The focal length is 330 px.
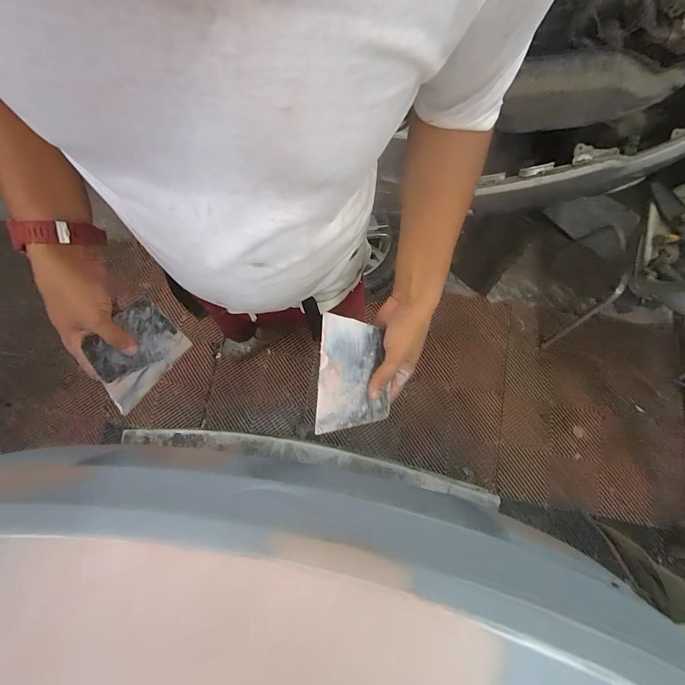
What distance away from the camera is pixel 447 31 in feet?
0.649

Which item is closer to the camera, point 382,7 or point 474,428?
point 382,7

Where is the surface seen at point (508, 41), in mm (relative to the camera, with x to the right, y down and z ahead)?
(128, -232, 252)

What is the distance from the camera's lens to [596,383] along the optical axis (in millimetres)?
1355

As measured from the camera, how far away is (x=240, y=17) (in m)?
0.154

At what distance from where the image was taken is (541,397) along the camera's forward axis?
136.4cm

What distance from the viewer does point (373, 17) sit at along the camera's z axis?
0.552 ft

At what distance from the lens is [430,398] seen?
1.394 metres

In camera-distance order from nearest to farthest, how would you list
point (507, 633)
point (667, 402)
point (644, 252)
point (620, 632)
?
point (507, 633) → point (620, 632) → point (644, 252) → point (667, 402)

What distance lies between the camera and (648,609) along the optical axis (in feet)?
1.271

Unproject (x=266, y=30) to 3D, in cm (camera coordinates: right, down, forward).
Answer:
(-3.7, -15.3, 16.0)

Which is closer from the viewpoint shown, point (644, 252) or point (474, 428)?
point (644, 252)

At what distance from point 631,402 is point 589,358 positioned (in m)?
0.233

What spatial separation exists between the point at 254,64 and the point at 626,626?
1.942 ft

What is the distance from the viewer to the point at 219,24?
15.6cm

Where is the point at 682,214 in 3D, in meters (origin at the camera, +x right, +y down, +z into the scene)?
(1.064, -0.401, 1.024)

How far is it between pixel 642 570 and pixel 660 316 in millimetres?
1227

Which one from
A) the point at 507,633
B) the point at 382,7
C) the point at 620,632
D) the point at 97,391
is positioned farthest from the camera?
the point at 97,391

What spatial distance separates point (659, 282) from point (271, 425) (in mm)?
1392

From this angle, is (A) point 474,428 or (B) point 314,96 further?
(A) point 474,428

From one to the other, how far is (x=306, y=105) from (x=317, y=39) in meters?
0.031

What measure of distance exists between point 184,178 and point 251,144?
7.5cm

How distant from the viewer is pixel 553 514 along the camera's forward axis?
4.105 feet
